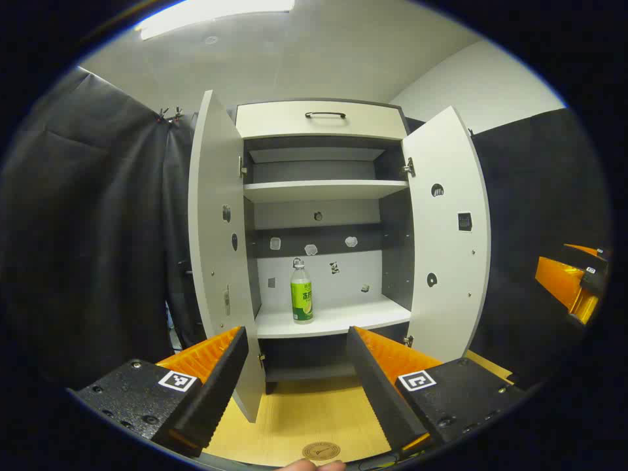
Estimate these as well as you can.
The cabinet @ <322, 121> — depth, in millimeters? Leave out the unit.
510
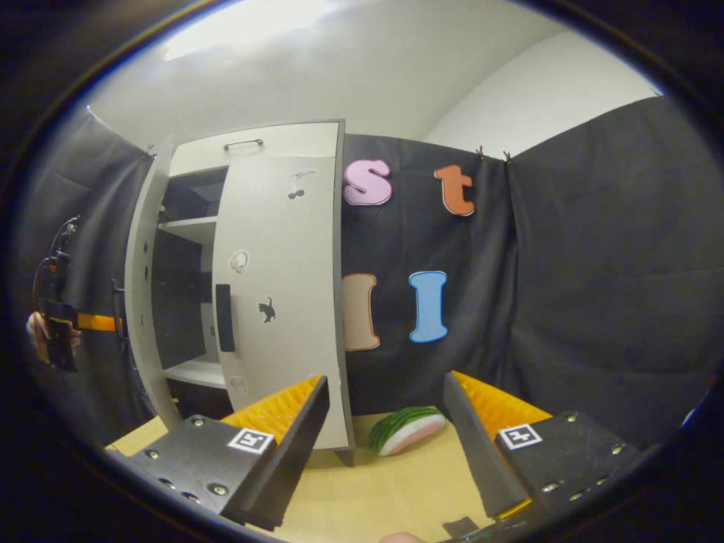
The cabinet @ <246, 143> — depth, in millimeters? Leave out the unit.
523
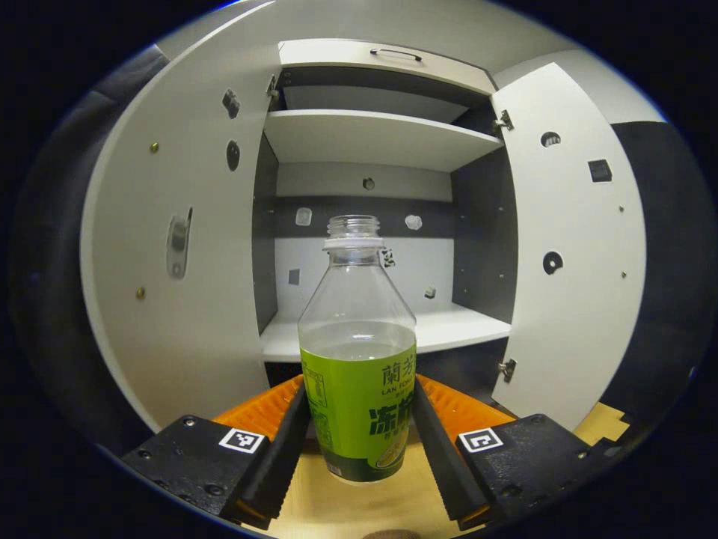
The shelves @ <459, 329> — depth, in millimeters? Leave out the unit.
422
